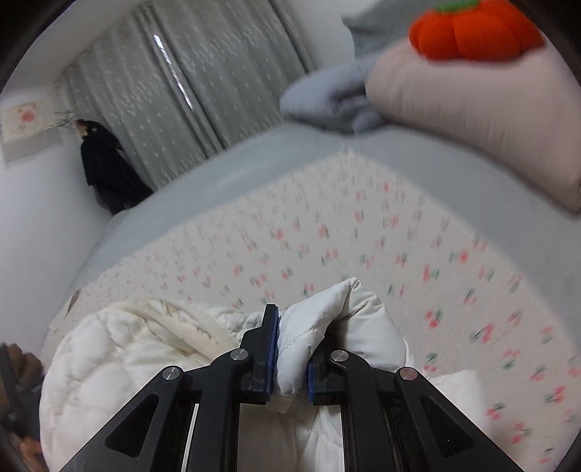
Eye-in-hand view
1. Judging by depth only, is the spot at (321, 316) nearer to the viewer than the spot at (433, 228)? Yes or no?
yes
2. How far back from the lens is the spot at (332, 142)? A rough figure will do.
519 mm
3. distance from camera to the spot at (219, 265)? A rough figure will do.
280 mm
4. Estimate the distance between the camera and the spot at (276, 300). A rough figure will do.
203 mm
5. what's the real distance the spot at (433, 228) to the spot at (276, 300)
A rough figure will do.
171 mm
